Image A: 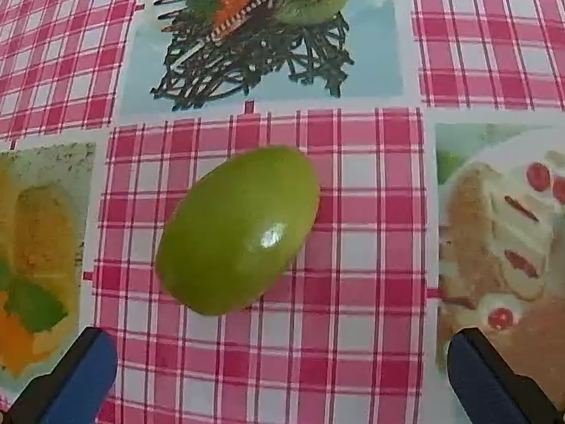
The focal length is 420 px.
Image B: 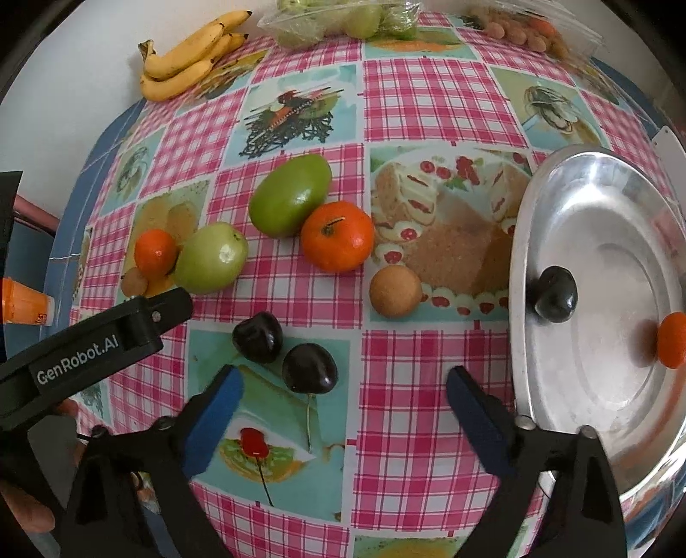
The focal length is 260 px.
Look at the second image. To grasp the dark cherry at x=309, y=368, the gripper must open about three centimetres.
